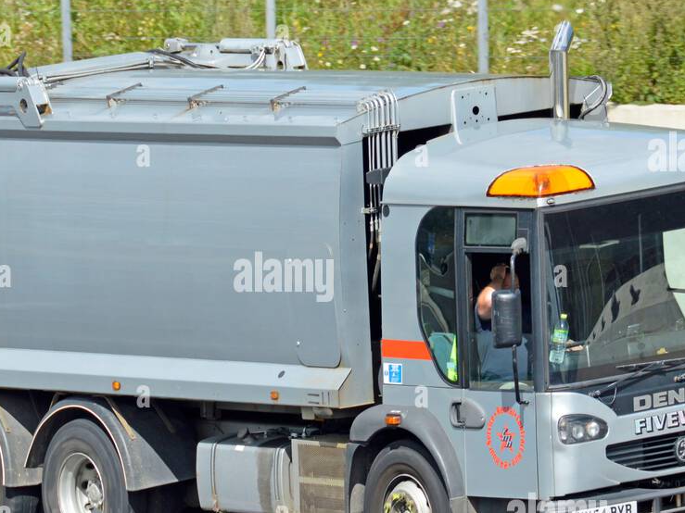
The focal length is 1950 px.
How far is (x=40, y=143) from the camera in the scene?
12197 millimetres

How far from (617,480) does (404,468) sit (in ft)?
3.88

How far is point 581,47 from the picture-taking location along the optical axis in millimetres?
19109

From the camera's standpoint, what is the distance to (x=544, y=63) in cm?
1944

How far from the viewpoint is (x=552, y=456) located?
10.1 metres

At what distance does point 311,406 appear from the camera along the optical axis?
36.1 feet

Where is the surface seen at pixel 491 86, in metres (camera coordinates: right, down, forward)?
(0.88, -1.00, 11.54)

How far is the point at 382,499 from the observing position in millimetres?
10840

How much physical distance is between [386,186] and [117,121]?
6.52ft

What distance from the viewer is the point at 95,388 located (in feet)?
39.2

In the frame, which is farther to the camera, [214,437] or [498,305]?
[214,437]

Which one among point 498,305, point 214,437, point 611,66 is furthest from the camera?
point 611,66

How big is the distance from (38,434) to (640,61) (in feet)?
26.3

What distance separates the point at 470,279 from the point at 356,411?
1.20 meters

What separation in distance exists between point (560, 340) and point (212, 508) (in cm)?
271

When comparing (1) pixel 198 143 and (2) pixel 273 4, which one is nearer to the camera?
(1) pixel 198 143

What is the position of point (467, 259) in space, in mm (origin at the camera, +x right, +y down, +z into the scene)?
(670, 18, 10475)

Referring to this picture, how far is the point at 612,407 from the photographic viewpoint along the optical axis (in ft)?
33.6

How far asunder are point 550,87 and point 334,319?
87.8 inches

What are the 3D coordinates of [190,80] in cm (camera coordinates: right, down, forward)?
(-95, -111, 1225)

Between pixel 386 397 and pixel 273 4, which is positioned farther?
pixel 273 4

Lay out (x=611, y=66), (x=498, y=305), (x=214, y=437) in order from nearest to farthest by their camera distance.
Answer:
(x=498, y=305), (x=214, y=437), (x=611, y=66)

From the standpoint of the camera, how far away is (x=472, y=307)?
10452 mm
